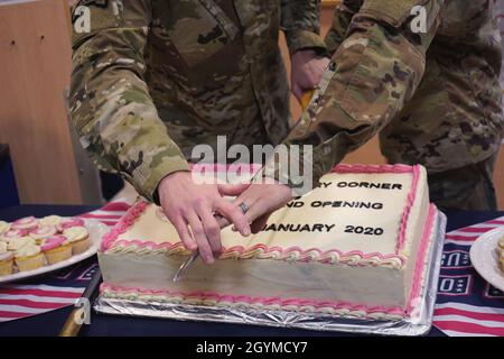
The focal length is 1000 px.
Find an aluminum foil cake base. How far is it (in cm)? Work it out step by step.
Pixel: (296, 319)
Edges: (94, 309), (434, 298)
Size in the image = sqrt((434 - 94)**2 + (309 - 298)**2) = 340 px
Physical size ~ 48.0 cm
Distance = focal length * physical size / size in the image = 1000 * 48.0 / 340 = 141.2 cm
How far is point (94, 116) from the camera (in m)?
1.463
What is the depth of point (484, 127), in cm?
173.8
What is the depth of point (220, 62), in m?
1.785
